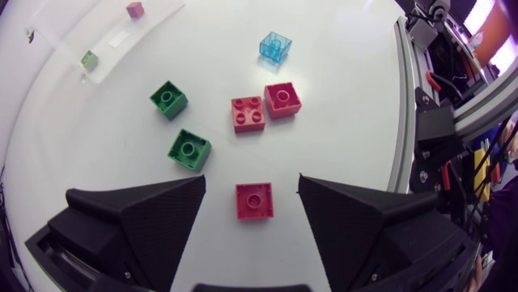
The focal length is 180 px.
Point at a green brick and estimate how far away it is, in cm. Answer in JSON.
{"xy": [191, 147], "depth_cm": 17.3}
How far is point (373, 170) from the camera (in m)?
0.185
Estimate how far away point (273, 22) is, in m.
0.263
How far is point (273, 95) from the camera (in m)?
0.197
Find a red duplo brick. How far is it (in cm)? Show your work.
Pixel: (248, 121)
Edge pixels: (246, 98), (250, 131)
Size in pixels = √((250 − 246)² + (131 − 98)²) = 33 px
Actual size ≈ 3.5 cm
Depth = focal length × actual size / size in pixels = 180 × 3.5 / 33 = 19.1 cm
